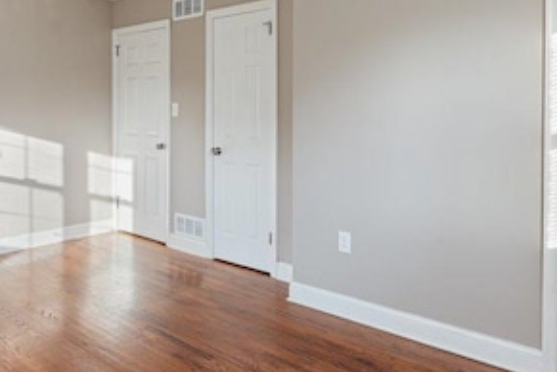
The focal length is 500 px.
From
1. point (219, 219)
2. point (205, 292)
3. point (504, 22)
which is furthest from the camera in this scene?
point (219, 219)

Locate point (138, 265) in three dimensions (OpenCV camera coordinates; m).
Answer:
(-1.18, 0.64, 4.18)

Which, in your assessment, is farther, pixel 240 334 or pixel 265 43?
pixel 265 43

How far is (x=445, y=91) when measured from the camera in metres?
2.88

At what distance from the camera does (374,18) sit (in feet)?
10.0

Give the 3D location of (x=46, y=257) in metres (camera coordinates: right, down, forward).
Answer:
(-2.02, 0.62, 4.24)

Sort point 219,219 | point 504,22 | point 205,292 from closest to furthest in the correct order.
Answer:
point 504,22
point 205,292
point 219,219

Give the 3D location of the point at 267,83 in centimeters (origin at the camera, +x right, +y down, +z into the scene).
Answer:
(-11, -83, 397)

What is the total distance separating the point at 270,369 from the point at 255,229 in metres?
1.64

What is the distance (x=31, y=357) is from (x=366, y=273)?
197 centimetres

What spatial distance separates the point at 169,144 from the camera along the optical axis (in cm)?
473

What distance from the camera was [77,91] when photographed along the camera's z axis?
476cm

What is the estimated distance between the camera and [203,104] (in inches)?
174

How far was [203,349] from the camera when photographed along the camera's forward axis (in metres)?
2.84

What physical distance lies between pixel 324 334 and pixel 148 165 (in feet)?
8.53

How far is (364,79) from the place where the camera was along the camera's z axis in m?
3.15

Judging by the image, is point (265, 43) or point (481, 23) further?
point (265, 43)

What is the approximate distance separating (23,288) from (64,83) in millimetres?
2085

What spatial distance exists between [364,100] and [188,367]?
1.81m

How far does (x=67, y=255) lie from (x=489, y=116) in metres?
3.45

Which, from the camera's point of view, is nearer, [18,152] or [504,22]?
[504,22]

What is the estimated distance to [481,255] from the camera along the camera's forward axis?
290cm

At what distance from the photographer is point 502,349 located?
2.88m
